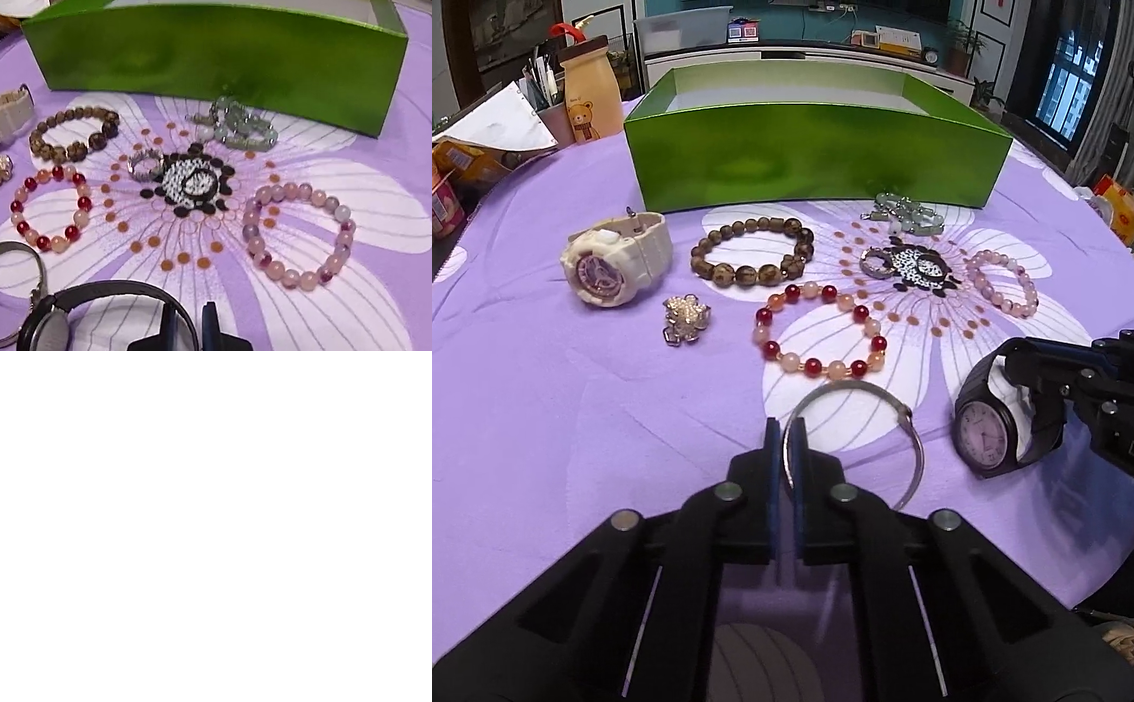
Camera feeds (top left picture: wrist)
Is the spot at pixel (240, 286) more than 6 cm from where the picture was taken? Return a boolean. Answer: true
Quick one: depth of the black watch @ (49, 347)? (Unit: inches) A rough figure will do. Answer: It's roughly 4 in from the lens.
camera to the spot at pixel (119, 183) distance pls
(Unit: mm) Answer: Roughly 177 mm from the viewpoint.
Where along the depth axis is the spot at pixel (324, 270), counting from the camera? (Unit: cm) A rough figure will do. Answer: That's 13 cm.
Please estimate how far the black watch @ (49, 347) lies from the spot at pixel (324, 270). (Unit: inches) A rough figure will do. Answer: I get 5 in.
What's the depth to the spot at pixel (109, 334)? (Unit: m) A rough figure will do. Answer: Its depth is about 0.12 m.
